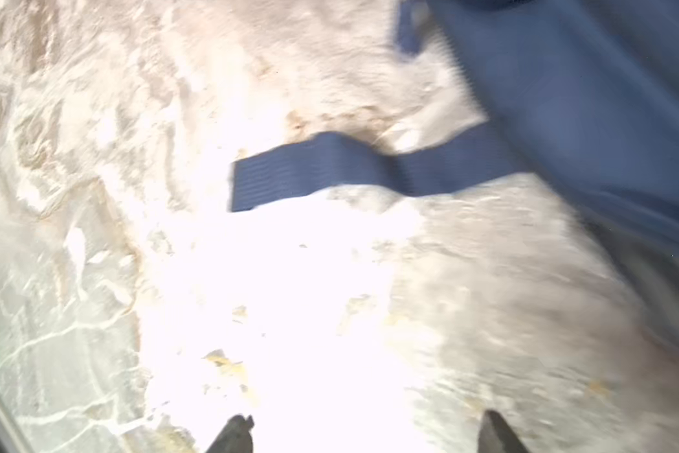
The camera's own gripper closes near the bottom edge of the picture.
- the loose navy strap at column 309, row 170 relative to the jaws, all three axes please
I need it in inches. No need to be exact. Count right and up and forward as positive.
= -1, 0, 5
